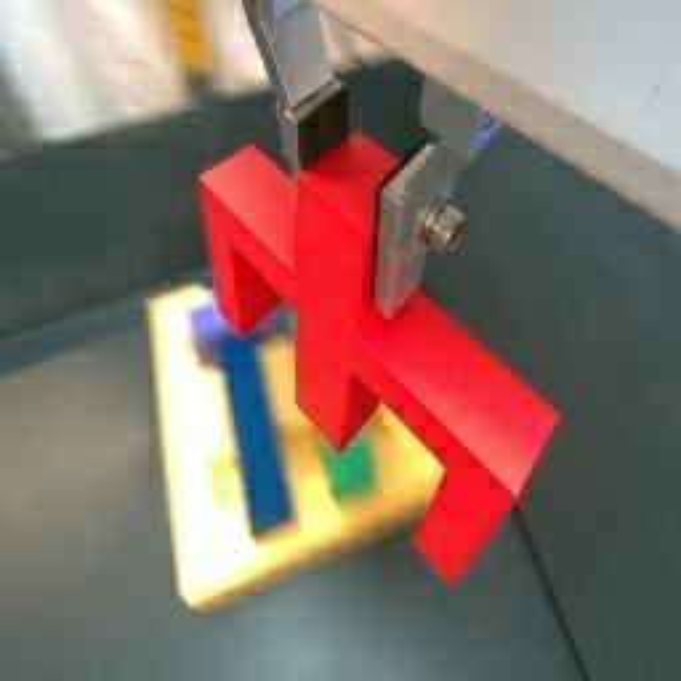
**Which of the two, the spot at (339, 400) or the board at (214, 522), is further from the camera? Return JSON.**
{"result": "board at (214, 522)"}

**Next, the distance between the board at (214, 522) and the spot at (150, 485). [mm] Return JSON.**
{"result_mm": 107}

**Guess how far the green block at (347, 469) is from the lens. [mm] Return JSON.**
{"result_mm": 338}

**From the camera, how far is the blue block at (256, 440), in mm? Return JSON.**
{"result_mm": 347}

